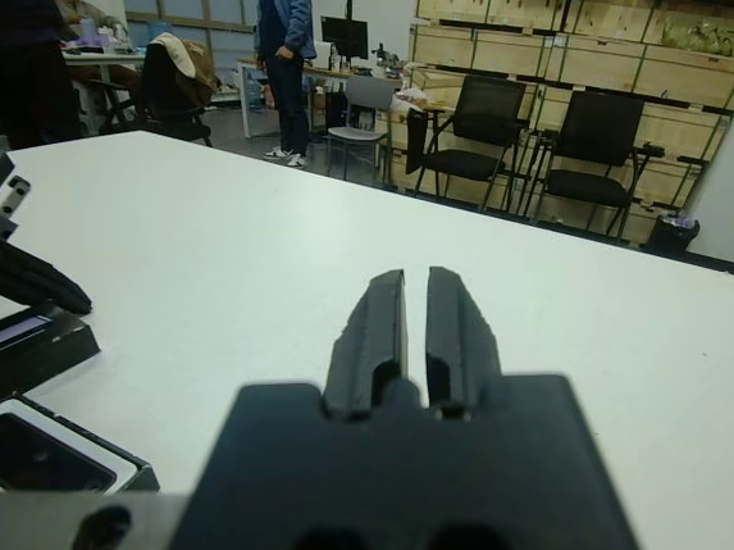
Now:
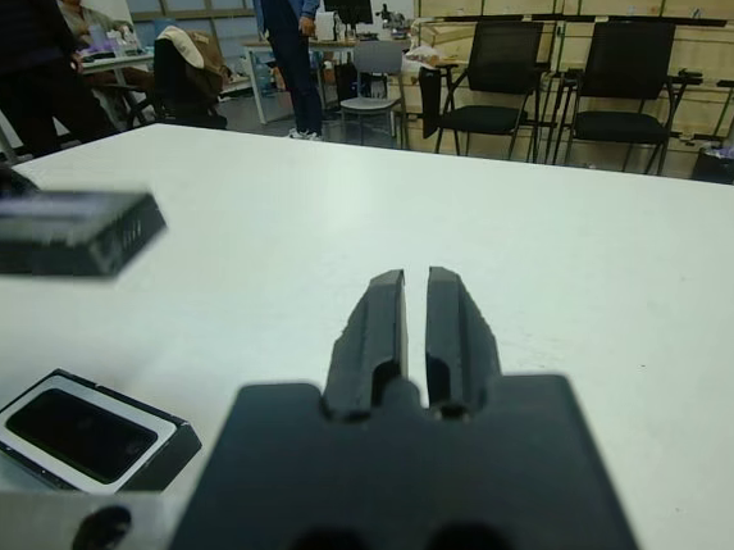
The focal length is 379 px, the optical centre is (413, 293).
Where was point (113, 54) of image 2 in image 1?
[101, 50]
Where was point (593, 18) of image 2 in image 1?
[572, 86]
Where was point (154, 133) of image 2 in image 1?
[138, 141]
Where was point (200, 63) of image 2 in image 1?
[191, 73]
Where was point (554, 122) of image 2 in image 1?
[528, 175]
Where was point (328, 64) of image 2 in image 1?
[320, 90]
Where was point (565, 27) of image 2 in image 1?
[545, 91]
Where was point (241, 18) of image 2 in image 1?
[238, 33]
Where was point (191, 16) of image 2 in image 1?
[187, 23]
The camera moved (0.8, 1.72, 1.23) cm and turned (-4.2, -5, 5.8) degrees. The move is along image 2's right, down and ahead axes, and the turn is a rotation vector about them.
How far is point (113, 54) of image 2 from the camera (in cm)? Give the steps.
Same point in image 1: (101, 50)
Lens distortion: too large to triangulate
Estimated depth ~ 275.6 cm
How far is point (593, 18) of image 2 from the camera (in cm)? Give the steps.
Same point in image 1: (572, 86)
Lens distortion: small
Without the rotation = (572, 86) rotated by (4.2, 5, -5.8) degrees = (596, 20)
Disparity in x = 596 - 593 = 3 px, too small to triangulate
Estimated depth ~ 208.0 cm
